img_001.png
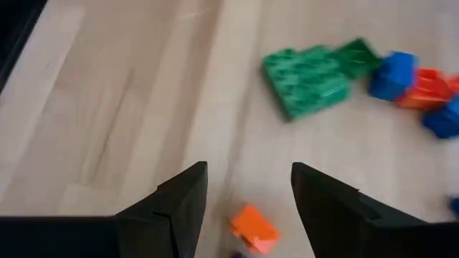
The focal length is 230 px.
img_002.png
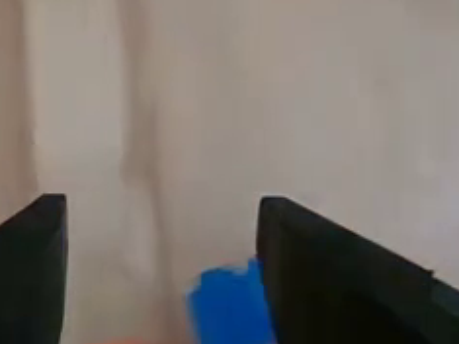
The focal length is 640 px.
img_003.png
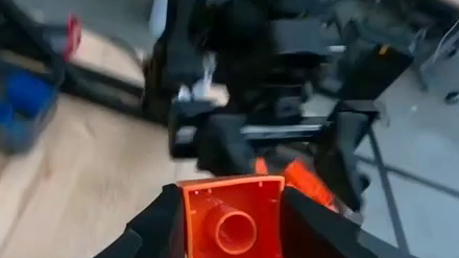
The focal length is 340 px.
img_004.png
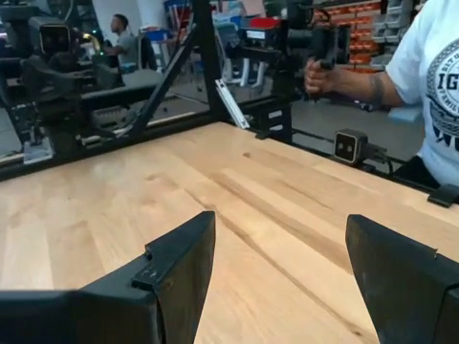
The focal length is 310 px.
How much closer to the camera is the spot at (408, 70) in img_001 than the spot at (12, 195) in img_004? 36.7 centimetres
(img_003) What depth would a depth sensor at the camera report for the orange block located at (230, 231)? 10.1 centimetres
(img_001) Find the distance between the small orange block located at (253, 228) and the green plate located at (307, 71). 13.9 centimetres
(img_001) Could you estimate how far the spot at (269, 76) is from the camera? 21.0 centimetres
